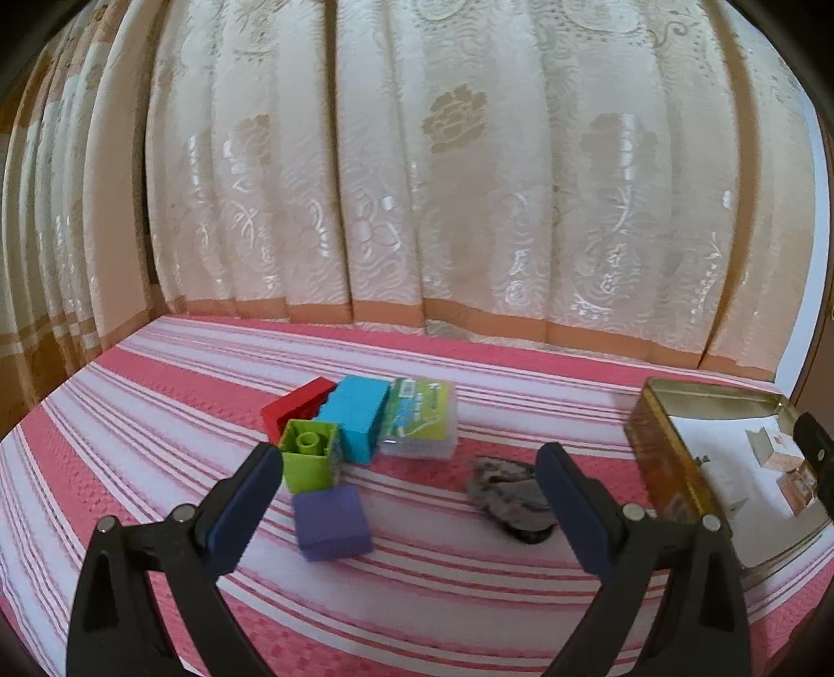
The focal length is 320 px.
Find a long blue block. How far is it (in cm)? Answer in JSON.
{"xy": [360, 416], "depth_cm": 21.2}
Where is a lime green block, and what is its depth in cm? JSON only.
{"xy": [308, 460], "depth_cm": 16.5}
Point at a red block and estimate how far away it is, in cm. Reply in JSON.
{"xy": [296, 403], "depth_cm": 21.7}
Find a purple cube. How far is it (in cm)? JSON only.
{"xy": [330, 524], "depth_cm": 14.9}
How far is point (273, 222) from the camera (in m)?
0.355
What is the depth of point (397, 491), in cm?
19.4
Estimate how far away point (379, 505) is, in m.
0.182
